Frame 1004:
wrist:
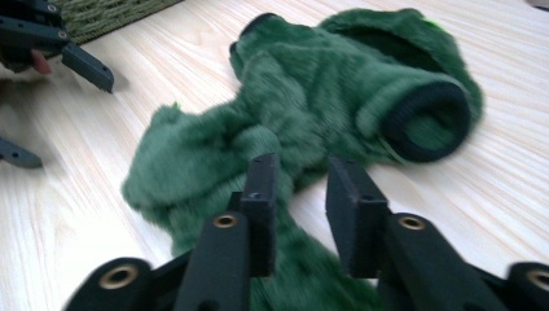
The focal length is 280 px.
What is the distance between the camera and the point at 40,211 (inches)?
Maybe 7.2 inches.
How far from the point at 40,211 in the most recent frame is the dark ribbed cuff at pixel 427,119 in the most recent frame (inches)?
Just about 9.6 inches.
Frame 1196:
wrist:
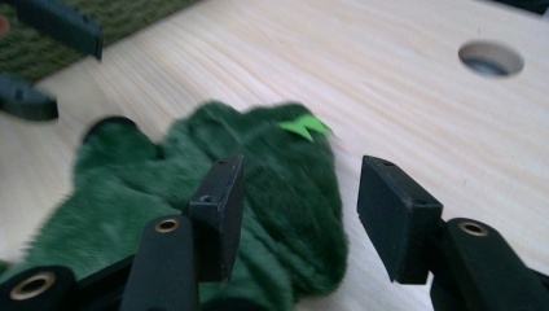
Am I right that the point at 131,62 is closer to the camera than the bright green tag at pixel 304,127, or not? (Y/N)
N.
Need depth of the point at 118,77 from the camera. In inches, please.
Looks like 10.4 inches.
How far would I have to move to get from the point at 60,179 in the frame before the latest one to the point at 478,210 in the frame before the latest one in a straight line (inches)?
I'd say 10.6 inches.
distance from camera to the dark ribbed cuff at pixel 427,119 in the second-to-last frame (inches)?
6.0 inches.
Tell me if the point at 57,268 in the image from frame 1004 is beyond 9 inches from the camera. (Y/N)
N.
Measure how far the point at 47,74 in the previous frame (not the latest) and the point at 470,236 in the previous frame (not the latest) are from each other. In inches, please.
14.4 inches
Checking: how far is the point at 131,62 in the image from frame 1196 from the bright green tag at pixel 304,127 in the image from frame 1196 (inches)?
Roughly 8.1 inches.
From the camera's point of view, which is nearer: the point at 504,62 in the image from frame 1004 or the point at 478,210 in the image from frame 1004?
The point at 478,210 in the image from frame 1004 is closest.
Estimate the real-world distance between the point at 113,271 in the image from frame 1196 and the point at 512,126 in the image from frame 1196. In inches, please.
Around 9.9 inches.
